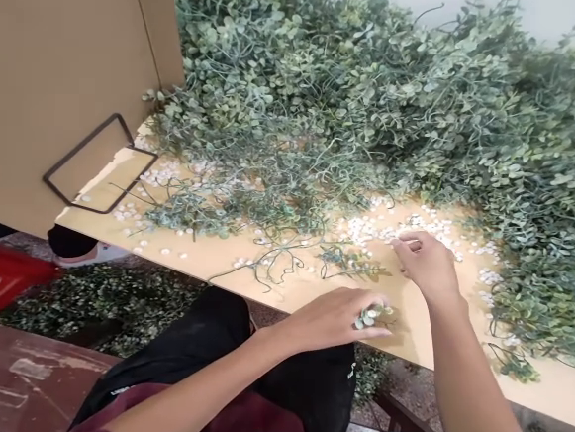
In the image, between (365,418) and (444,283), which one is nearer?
(444,283)

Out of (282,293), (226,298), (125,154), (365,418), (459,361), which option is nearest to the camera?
(459,361)

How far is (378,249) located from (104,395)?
1.655ft

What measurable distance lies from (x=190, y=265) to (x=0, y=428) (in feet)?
1.461

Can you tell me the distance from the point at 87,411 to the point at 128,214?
1.287ft

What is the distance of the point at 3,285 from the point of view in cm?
93.5

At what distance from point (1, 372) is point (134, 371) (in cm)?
22.7

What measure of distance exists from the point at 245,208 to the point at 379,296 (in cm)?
24.4

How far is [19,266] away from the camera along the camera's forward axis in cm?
104.7

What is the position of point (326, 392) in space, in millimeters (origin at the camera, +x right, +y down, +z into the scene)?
(62, 371, 473)

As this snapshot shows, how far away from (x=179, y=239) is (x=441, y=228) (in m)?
0.429

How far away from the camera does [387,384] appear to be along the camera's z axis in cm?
106.1

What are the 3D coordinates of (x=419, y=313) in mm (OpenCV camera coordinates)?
(195, 190, 438)

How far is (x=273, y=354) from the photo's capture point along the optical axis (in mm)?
335

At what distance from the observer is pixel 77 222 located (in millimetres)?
432

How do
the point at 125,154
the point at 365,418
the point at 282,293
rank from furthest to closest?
the point at 365,418 > the point at 125,154 > the point at 282,293

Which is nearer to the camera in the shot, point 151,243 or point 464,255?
point 151,243

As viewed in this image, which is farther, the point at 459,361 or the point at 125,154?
the point at 125,154

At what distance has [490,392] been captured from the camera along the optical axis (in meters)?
0.298

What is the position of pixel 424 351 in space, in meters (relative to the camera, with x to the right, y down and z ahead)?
(0.189, 0.246, 0.407)

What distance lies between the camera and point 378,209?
52.6cm

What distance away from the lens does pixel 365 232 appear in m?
0.495

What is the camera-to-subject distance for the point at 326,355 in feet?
1.696
